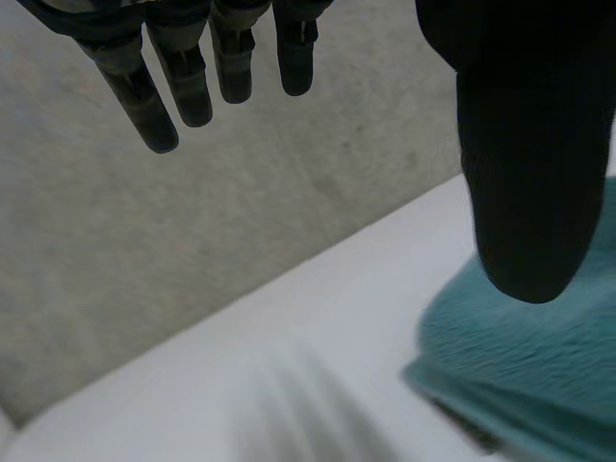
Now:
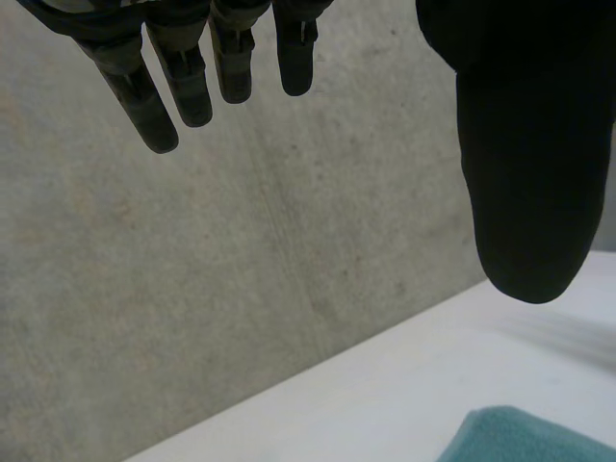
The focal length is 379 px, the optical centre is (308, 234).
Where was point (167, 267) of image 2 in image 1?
[140, 146]
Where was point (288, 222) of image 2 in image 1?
[274, 87]
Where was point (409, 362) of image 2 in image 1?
[429, 227]
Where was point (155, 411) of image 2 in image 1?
[151, 310]
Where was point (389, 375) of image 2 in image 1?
[407, 243]
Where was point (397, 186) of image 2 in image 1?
[398, 38]
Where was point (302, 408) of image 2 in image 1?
[312, 287]
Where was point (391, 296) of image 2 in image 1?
[402, 170]
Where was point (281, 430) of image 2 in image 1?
[290, 309]
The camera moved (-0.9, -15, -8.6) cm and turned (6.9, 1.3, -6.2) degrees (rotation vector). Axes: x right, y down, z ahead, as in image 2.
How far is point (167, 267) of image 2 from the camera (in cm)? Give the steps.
Match in image 1: (140, 146)
Lens distortion: small
With the camera's turn undone = (140, 146) rotated by (-6.9, -1.3, 6.2) degrees = (142, 175)
Disparity in y = 175 - 267 = -92 px
Pixels from centre = 175 - 234 = -59 px
Depth = (focal length * move down - pixels from centre * move ahead) / disparity = (379 * (-15) - (-59) * (-8.6)) / (-92) = (-5685 - 507.4) / (-92) = -6192.4 / (-92) = 67.3 cm
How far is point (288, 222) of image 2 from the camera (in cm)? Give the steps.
Match in image 1: (274, 87)
Lens distortion: small
With the camera's turn undone = (274, 87) rotated by (-6.9, -1.3, 6.2) degrees = (280, 134)
Disparity in y = 134 - 222 = -88 px
Pixels from centre = 134 - 234 = -100 px
Depth = (focal length * move down - pixels from centre * move ahead) / disparity = (379 * (-15) - (-100) * (-8.6)) / (-88) = (-5685 - 860) / (-88) = -6545 / (-88) = 74.4 cm
